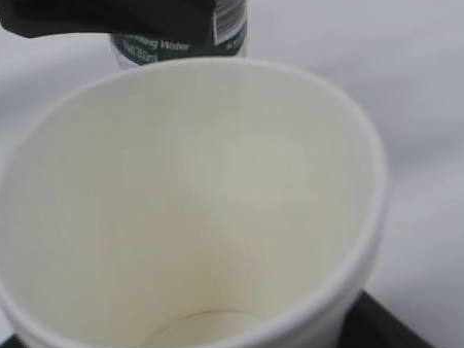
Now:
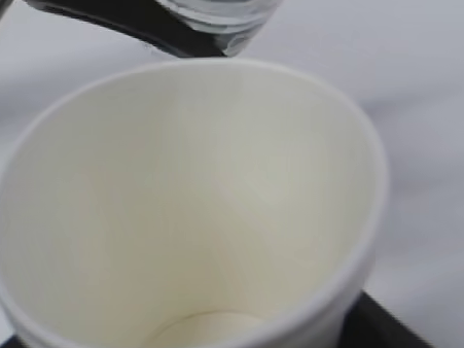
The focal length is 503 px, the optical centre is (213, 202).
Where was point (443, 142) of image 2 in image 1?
[433, 85]
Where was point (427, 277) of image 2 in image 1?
[428, 200]
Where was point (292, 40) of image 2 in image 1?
[279, 16]
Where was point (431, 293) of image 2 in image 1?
[433, 213]
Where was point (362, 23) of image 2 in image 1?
out of view
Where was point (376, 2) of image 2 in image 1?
out of view
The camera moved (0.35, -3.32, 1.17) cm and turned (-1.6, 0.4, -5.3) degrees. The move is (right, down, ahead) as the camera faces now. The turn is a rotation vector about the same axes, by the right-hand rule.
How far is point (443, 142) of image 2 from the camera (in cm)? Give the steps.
Match in image 1: (433, 85)
Lens distortion: small
Corrected for the turn = (433, 85) rotated by (1.6, -0.4, 5.3) degrees = (441, 91)
Disparity in y = 91 − 142 = -51 px
Pixels from centre = 91 − 202 = -111 px
Depth = (focal length × move down − pixels from centre × move ahead) ÷ disparity = (503 × (-3.32) − (-111) × 1.17) ÷ (-51) = (-1669.96 − (-129.87)) ÷ (-51) = -1540.09 ÷ (-51) = 30.2 cm
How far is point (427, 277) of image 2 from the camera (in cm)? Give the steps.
Match in image 1: (428, 200)
Lens distortion: small
Corrected for the turn = (428, 200) rotated by (1.6, -0.4, 5.3) degrees = (424, 206)
Disparity in y = 206 − 277 = -71 px
Pixels from centre = 206 − 202 = 4 px
Depth = (focal length × move down − pixels from centre × move ahead) ÷ disparity = (503 × (-3.32) − 4 × 1.17) ÷ (-71) = (-1669.96 − 4.68) ÷ (-71) = -1674.64 ÷ (-71) = 23.6 cm
